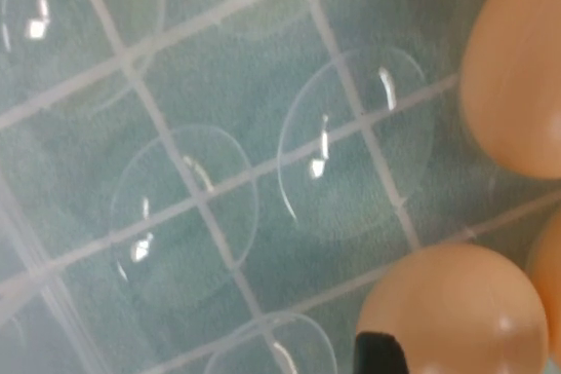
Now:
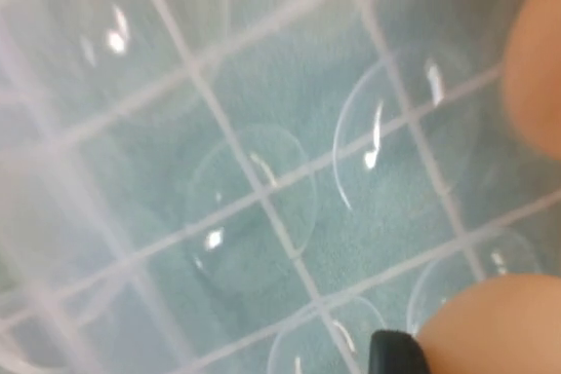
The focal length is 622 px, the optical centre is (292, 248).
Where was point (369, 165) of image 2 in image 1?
[316, 173]
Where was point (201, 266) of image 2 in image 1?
[127, 277]
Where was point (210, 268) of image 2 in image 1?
[139, 280]
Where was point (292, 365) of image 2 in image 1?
out of view
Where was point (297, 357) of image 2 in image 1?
out of view
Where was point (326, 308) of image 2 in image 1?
[269, 327]
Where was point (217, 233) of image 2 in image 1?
[148, 241]
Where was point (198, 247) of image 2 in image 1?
[125, 255]
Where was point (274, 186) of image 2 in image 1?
[212, 192]
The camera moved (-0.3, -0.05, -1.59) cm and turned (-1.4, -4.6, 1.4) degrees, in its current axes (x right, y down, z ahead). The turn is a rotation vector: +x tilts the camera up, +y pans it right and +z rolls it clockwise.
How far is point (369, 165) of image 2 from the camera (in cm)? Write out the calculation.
In image 1: (316, 173)
Lens distortion: small
Corrected for the turn = (316, 173) rotated by (1.4, 4.6, -1.4) degrees = (364, 156)
Disparity in y = 156 − 165 = -9 px, too small to triangulate
Depth by eye ≈ 18.5 cm
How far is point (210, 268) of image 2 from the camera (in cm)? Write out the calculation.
In image 1: (139, 280)
Lens distortion: small
Corrected for the turn = (139, 280) rotated by (1.4, 4.6, -1.4) degrees = (192, 267)
Disparity in x = 192 − 210 = -18 px
Pixels from centre = 192 − 292 = -100 px
Depth = (focal length × move right − pixels from centre × move ahead) / disparity = (622 × (-0.3) − (-100) × (-1.59)) / (-18) = (-186.6 − 159) / (-18) = -345.6 / (-18) = 19.2 cm
